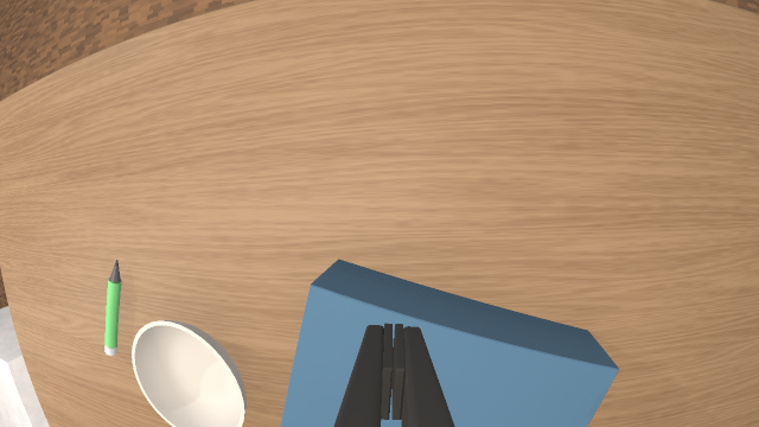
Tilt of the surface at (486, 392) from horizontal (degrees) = 0°
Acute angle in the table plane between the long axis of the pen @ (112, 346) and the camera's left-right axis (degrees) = 69°
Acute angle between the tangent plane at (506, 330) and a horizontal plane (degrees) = 90°
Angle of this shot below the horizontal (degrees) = 78°
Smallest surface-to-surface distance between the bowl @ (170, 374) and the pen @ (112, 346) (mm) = 43 mm
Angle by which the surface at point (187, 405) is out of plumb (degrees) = 45°
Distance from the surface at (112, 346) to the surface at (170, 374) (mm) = 63 mm
